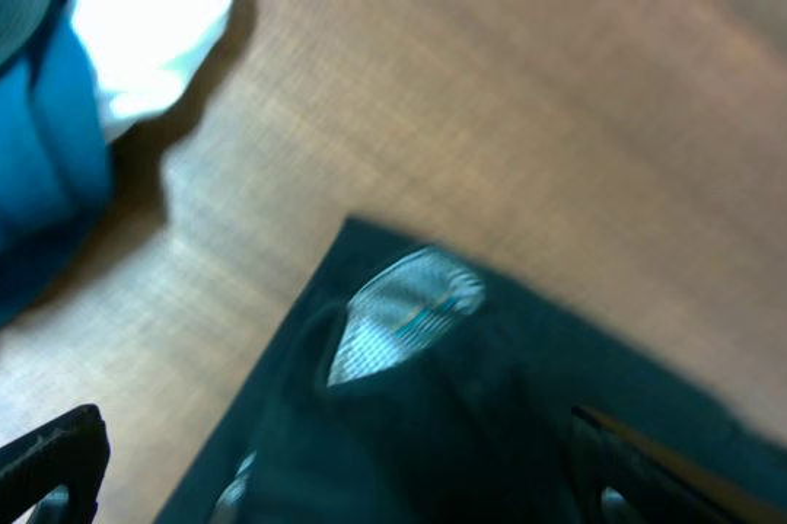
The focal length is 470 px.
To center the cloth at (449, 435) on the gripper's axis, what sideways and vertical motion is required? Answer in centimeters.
right by 4.3, down by 6.6
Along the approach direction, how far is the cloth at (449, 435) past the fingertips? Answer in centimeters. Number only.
6.2
